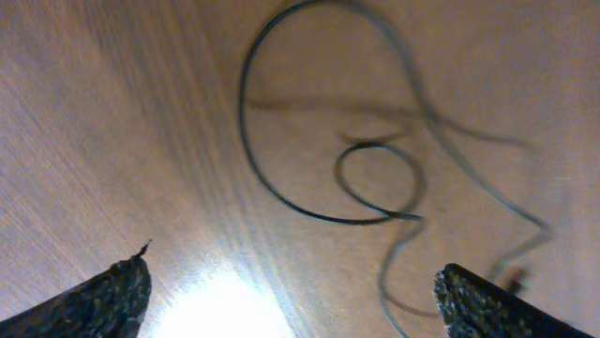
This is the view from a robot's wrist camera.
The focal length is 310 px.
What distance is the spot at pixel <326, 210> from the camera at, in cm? about 22.8 centimetres
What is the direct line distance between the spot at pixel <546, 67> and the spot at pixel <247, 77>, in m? about 0.212 metres
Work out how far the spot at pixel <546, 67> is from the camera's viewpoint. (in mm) about 217 millimetres
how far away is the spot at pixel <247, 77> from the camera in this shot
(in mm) about 188 millimetres
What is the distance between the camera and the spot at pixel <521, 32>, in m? about 0.206 metres
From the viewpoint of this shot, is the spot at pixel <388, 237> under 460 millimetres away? yes
